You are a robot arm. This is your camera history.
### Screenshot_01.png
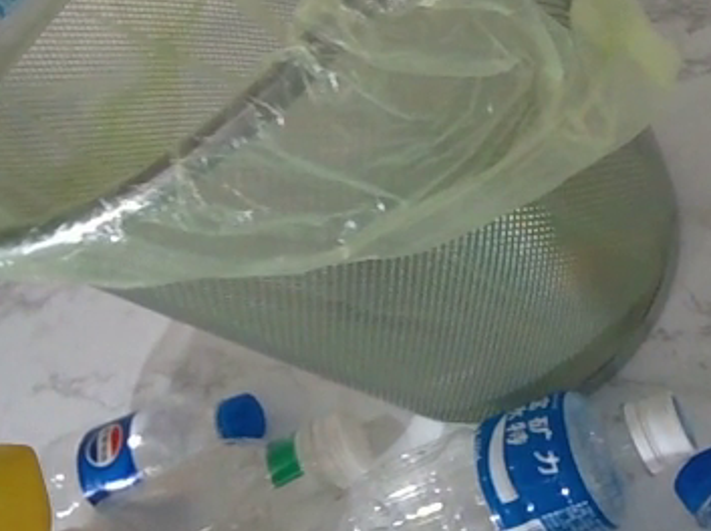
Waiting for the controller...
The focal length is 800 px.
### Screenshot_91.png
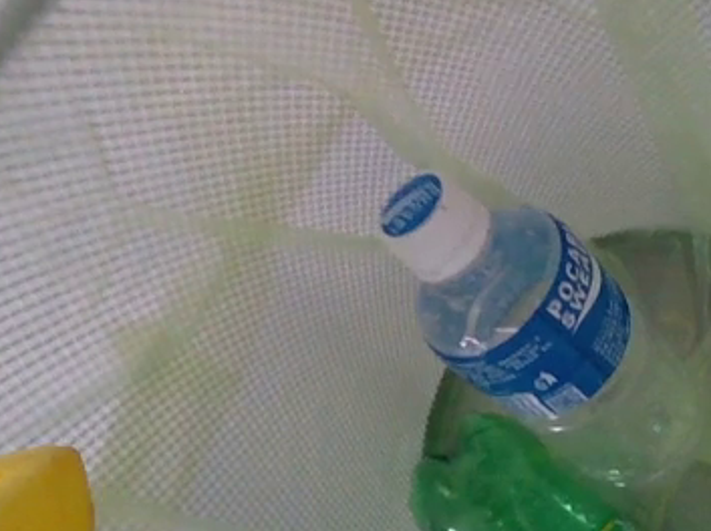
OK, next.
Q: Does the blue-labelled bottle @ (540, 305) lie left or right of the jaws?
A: right
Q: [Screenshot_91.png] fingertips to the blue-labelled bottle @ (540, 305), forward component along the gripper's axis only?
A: about 14 centimetres
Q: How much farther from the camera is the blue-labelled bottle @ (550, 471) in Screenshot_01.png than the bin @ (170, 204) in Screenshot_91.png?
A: 13 centimetres
